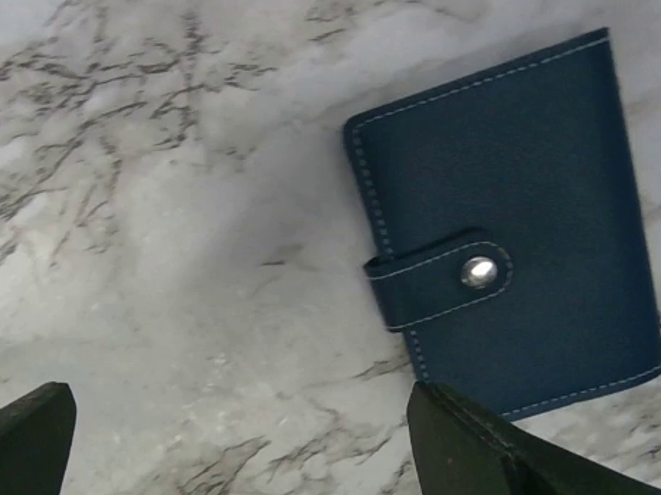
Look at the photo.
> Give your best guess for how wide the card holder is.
7.5 centimetres
